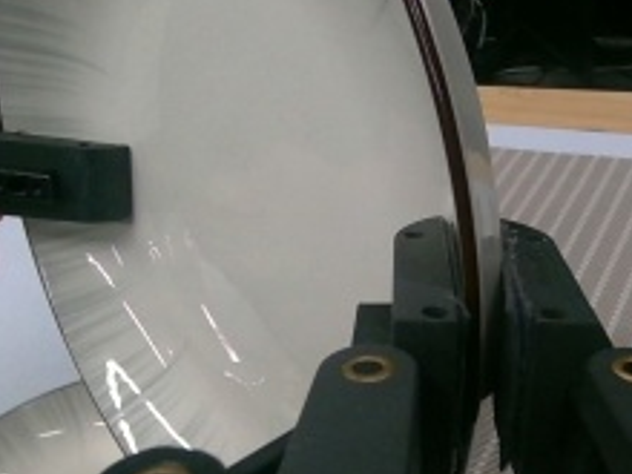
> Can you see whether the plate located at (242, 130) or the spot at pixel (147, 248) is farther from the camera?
The spot at pixel (147, 248)
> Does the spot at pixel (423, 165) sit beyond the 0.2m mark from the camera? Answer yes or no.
No
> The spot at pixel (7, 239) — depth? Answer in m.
0.525m
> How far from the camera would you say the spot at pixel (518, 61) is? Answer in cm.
185.5cm
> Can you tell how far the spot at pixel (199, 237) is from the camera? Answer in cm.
19.3cm
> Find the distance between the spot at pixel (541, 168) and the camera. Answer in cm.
38.0cm
